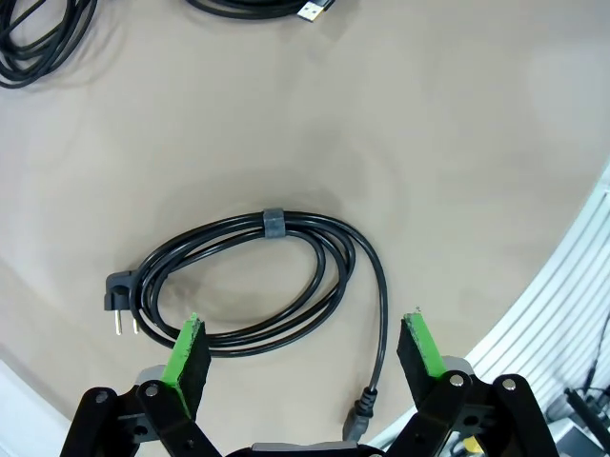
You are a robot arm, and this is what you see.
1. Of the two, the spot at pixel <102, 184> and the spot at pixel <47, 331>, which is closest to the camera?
the spot at pixel <102, 184>
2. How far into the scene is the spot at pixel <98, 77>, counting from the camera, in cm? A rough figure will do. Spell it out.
twenty-one centimetres
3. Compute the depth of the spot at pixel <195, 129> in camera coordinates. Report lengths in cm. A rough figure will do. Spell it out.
twenty-two centimetres
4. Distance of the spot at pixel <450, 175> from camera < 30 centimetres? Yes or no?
yes
